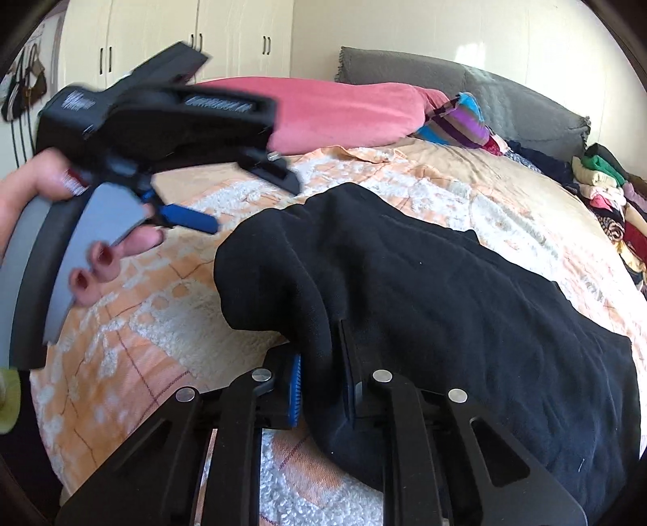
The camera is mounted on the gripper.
### For pixel (328, 270) and pixel (300, 231), whose distance to the camera is larger?
Pixel (300, 231)

### For pixel (286, 224) and pixel (340, 385), whose distance to the camera is larger?
Pixel (286, 224)

### For pixel (377, 286) and pixel (162, 295), whose distance to the camera is larger?
Pixel (162, 295)

### Is pixel (233, 349) less than 20 centimetres from the camera?
Yep

### How much distance lies between pixel (377, 286) and pixel (233, 349), point to point in cm?
9.4 centimetres

### I need the actual distance from pixel (162, 295) to pixel (286, 224), not the on-screen one. Measure in cm.
11.3 centimetres

### Taking depth into account, what's the distance between pixel (328, 270) and pixel (340, 385) in cm?
7.2 centimetres

